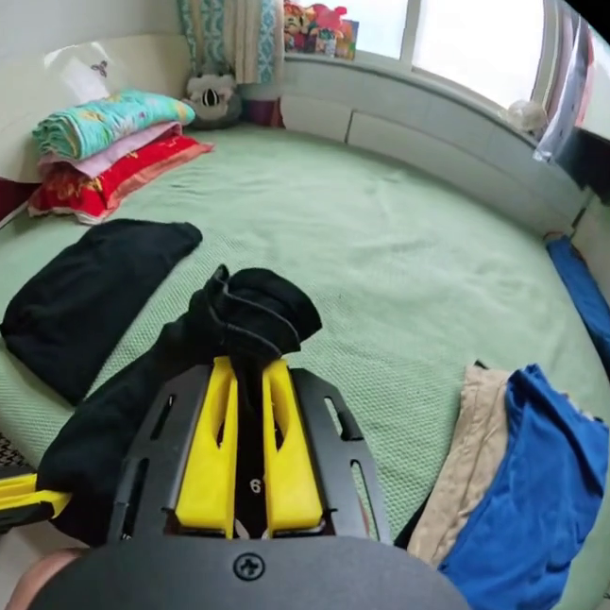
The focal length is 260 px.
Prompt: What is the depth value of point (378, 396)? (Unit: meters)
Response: Roughly 0.383 m from the viewpoint.

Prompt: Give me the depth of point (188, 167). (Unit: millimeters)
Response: Around 902 mm.

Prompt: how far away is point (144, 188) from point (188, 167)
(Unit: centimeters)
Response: I'd say 20.6 cm.

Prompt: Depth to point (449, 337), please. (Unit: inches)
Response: Point (449, 337) sits about 19.4 in away.

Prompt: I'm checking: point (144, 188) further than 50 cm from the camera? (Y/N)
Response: Y.

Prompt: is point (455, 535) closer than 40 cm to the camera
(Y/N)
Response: Y.

